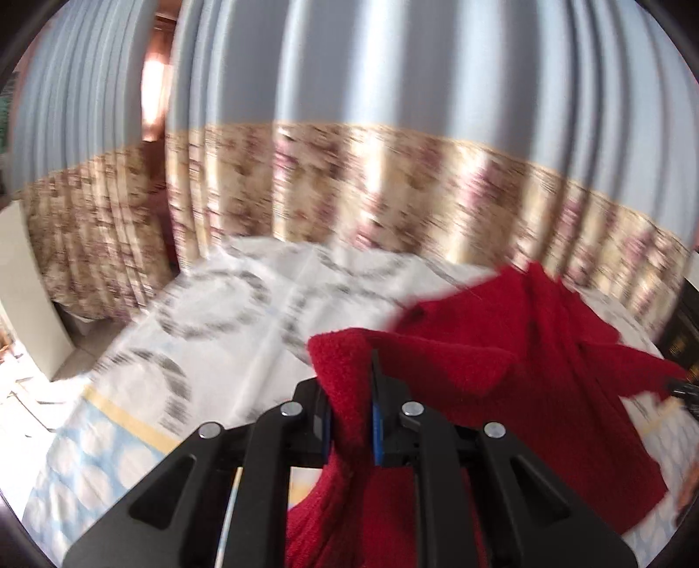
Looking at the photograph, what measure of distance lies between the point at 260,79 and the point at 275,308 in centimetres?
59.6

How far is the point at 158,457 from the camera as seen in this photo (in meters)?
0.156

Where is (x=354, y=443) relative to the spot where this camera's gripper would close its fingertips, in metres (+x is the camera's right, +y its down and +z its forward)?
(0.002, 0.019, -0.050)

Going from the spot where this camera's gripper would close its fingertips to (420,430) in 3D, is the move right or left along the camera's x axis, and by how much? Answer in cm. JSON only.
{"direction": "right", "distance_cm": 2.0}

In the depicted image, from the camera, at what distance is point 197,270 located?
1.382 ft

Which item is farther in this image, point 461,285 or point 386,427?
point 461,285

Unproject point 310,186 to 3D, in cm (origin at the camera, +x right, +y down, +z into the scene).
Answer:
(-10.7, -27.2, 68.7)

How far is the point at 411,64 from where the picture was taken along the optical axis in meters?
0.442

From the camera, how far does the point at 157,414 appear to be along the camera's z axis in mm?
192

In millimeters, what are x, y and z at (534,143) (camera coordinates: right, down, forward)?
(484, -378, 510)

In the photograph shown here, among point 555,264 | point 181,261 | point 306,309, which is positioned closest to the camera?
point 306,309

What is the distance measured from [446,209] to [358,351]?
63.7 cm

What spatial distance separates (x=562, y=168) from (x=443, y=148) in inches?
13.62

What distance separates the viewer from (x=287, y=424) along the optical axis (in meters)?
0.070

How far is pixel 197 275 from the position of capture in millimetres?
408

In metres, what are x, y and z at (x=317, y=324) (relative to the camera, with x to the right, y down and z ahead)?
(-0.041, 0.047, 0.335)

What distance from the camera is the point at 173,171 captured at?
61.6 cm

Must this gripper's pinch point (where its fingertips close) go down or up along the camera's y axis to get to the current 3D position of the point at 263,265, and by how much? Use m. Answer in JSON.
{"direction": "up", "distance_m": 0.072}

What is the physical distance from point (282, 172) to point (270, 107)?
193 mm

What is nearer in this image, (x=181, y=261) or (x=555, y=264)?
(x=555, y=264)

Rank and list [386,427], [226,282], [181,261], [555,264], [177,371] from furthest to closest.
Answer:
[181,261], [555,264], [226,282], [177,371], [386,427]

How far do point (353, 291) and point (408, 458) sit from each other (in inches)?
13.56

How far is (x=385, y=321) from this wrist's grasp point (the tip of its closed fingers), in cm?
22.5

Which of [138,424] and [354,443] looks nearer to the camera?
[354,443]

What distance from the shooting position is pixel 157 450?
16.2 centimetres

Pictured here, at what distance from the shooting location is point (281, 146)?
1.958ft

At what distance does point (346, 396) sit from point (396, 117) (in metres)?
0.603
